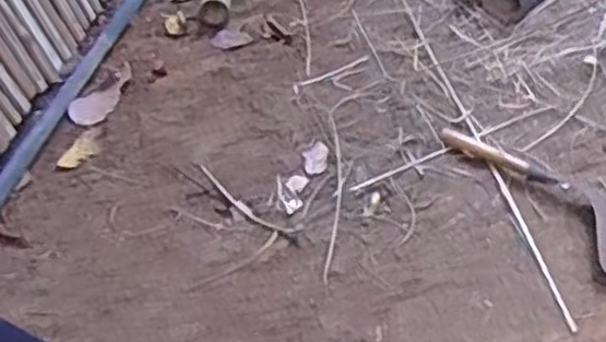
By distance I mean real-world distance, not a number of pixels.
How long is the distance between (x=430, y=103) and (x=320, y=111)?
0.203 m

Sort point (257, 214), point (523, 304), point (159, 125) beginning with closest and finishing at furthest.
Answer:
point (523, 304) < point (257, 214) < point (159, 125)

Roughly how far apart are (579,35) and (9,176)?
42.10 inches

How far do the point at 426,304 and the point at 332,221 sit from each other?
0.653 ft

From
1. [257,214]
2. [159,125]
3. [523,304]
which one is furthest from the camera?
[159,125]

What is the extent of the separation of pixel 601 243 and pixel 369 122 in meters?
0.446

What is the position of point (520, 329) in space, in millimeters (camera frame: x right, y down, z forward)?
(293, 214, 1073)

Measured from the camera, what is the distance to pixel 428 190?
4.149 feet

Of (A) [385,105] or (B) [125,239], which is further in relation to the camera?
(A) [385,105]

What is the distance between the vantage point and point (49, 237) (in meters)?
1.190

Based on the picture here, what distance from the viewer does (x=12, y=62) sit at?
54.35 inches

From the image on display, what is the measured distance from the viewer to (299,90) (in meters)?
1.468

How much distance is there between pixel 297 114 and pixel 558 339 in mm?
589

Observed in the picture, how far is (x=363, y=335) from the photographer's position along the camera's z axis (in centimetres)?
108.0

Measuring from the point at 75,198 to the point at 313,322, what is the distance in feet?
1.394

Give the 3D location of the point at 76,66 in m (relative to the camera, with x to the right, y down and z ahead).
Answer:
(-0.406, -0.190, 1.487)

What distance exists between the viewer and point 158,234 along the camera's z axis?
3.972 feet

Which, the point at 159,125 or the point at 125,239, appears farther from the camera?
the point at 159,125

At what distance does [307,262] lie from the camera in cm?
116.9

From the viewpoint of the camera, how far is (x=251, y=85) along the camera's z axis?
58.89 inches

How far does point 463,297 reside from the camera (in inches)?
43.89

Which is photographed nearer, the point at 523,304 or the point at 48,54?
the point at 523,304

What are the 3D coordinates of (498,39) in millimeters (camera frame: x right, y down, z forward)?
(388, -260, 1565)
